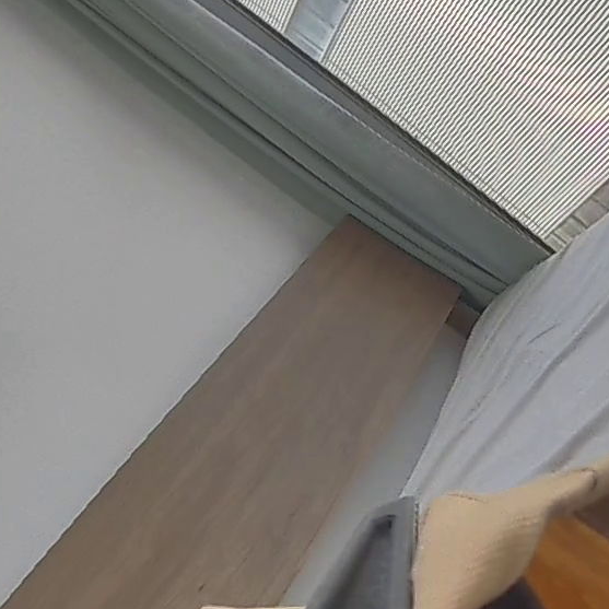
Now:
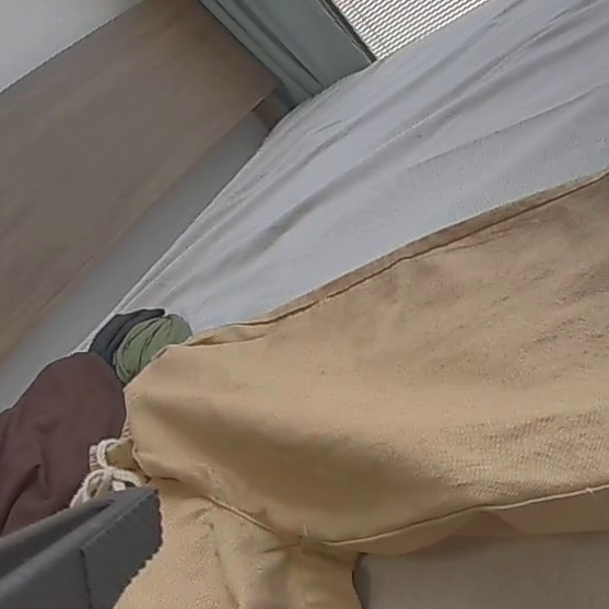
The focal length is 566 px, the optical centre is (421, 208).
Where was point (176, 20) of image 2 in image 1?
[356, 252]
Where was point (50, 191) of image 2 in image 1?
[285, 444]
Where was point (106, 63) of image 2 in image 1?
[306, 310]
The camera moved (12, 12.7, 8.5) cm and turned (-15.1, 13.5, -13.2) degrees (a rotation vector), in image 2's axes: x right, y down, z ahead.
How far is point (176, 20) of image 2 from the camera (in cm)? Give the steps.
In image 1: (356, 252)
Lens distortion: too large to triangulate
Depth ≈ 134.1 cm
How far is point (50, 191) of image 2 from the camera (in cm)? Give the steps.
In image 1: (285, 444)
Lens distortion: too large to triangulate
Depth ≈ 100.9 cm
